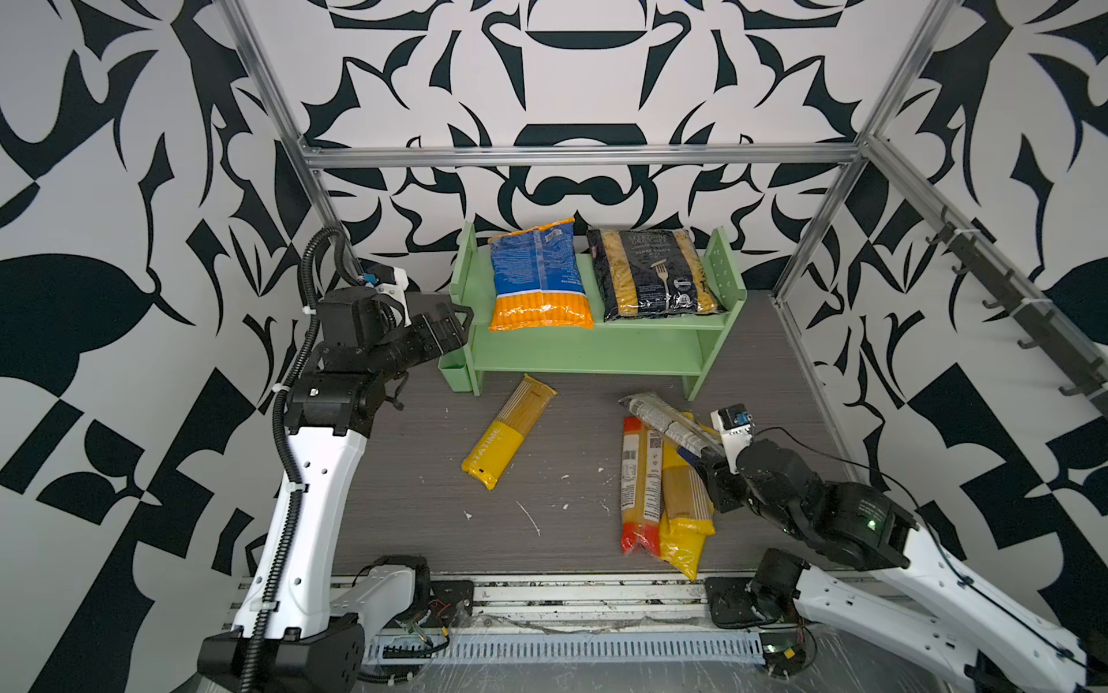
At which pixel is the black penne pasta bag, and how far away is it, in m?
(654, 272), 0.801 m
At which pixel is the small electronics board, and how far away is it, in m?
(783, 654), 0.710 m
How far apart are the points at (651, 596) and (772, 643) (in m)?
0.21
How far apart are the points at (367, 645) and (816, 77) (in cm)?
130.1
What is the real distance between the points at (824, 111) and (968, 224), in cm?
35.9
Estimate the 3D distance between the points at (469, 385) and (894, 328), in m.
0.88
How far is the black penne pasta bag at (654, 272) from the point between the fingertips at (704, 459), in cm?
33.6
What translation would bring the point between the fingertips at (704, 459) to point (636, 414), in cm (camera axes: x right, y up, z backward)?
-8.9, 5.2, -12.9
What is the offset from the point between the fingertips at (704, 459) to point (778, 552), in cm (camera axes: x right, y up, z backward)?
10.4, -13.7, 3.5
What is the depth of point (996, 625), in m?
0.43
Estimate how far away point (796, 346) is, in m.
1.18
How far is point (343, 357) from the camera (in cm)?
49.2
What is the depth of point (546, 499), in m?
0.87
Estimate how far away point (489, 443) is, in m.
0.92
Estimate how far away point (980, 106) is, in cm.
69.8
